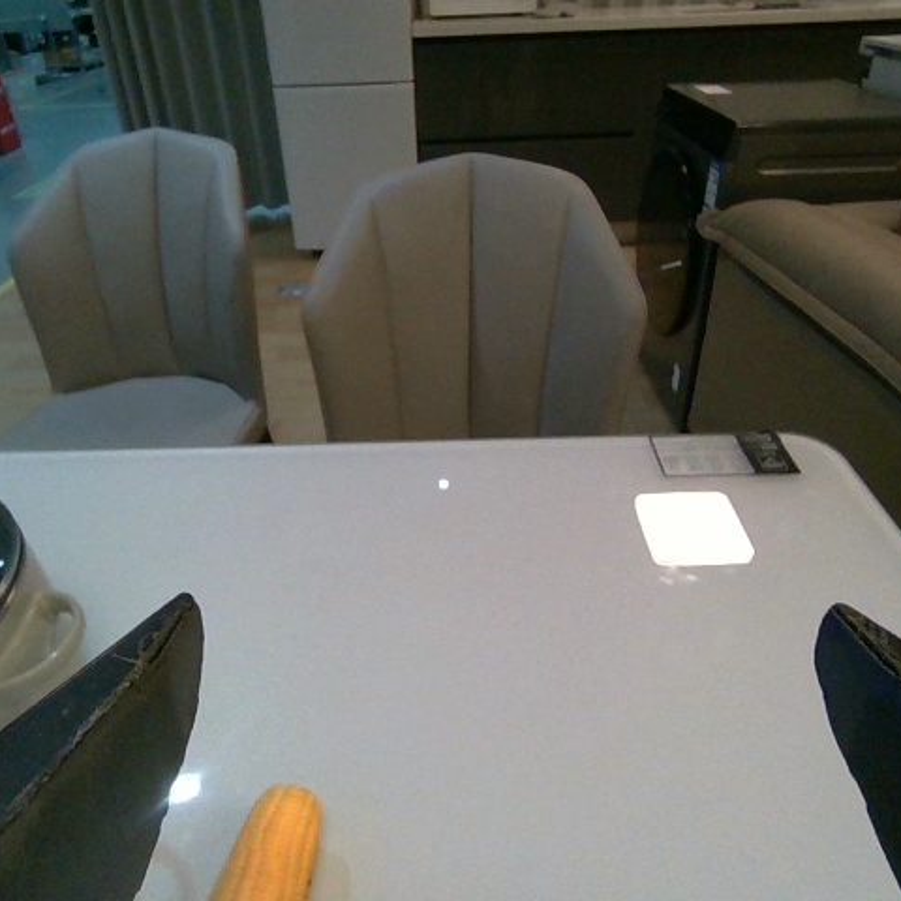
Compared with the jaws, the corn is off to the left.
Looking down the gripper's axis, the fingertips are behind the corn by 14.4cm.
